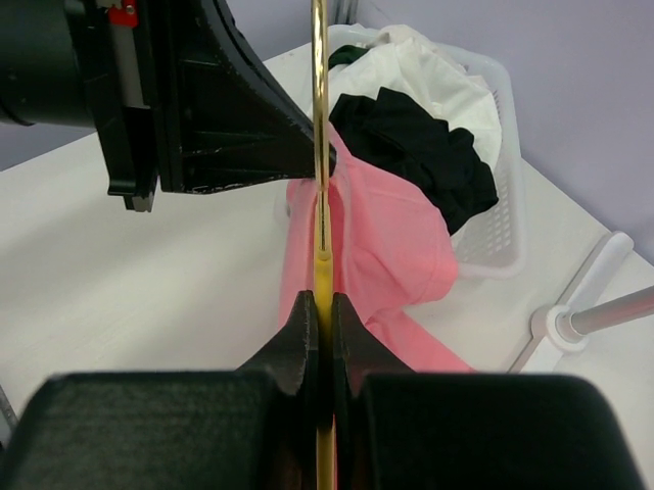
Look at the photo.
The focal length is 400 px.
### I need the actual distance from the spot at pixel (628, 343) to the spot at pixel (340, 21), not the on-screen one. Report lengths in centimetres. Roughly is fine.
They're about 69 cm apart.

### need distance the spot at pixel (571, 107) to the spot at pixel (255, 439)
Report lengths in centimetres. Roughly is fine.
approx 62 cm

### What's the distance to the spot at pixel (628, 343) from the camera position (centimetres)? Roughly is fine.
Somewhere near 49 cm.

### distance from camera to the spot at pixel (504, 99) (centimetres)? Roughly is fine.
52 cm or so.

### Depth of the spot at pixel (36, 160) from the viewer (centimetres)? Roughly is fine.
That's 50 cm.

### How far from the camera would you say the spot at pixel (141, 258) is (centimetres)? Roughly is fine.
The depth is 46 cm.

### How far are the spot at pixel (141, 258) and the spot at pixel (504, 99) from each other (centimetres)? Roughly is fine.
49 cm or so.

### Say whether the spot at pixel (255, 439) sits closer to the lens than the spot at pixel (571, 107) does. Write 1 for yes and 0 for no.
1

